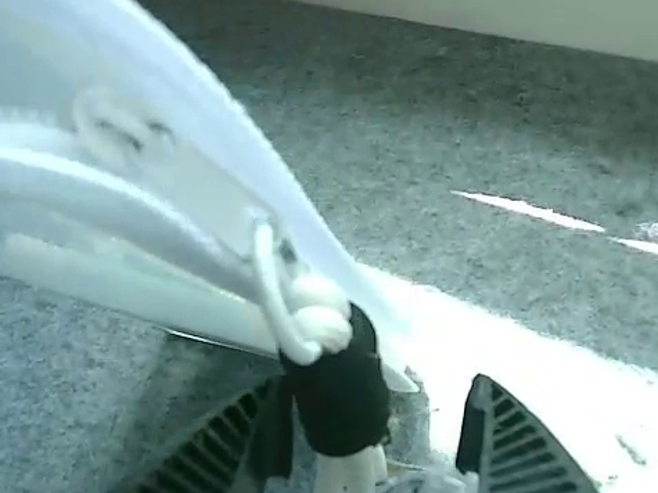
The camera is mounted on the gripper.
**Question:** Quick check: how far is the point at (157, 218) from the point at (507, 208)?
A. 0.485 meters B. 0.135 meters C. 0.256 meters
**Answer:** C.

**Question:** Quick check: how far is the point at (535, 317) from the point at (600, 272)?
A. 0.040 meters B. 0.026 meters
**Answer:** A.

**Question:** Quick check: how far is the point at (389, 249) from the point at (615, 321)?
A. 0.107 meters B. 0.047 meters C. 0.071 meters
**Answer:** A.

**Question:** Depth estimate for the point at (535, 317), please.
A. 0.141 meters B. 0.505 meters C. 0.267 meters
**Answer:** C.

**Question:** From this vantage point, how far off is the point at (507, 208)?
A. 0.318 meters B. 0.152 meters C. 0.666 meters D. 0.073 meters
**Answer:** A.

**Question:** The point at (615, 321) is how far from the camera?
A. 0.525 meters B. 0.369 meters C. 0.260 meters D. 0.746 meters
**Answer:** C.

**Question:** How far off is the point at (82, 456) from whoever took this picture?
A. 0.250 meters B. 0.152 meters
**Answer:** A.

